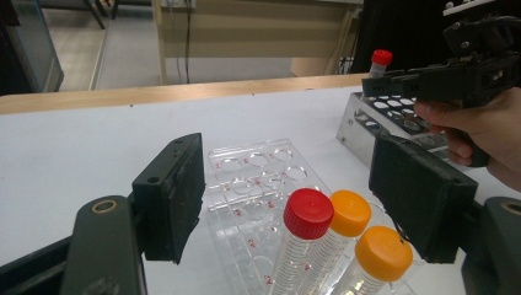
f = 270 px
Would a gripper entering from the right border of the photo reach the orange-capped tube at [380, 263] sooner than one entering from the left border?

Yes.

Reading the picture as a north-up map, is the orange-capped tube at [380, 263] further north than the red cap at [309, 212]?

No.

